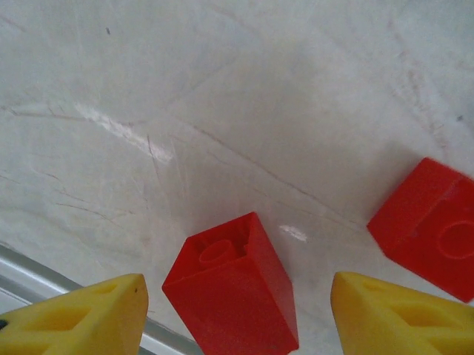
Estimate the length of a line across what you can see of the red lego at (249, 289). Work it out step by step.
Physical size ~ 4.2 cm
Edge pixels: (184, 323), (285, 271)
Apparent size = sqrt((285 - 184)**2 + (323 - 271)**2) = 114 px
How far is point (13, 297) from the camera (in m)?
0.143
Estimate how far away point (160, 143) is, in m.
0.109
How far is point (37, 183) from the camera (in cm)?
12.1
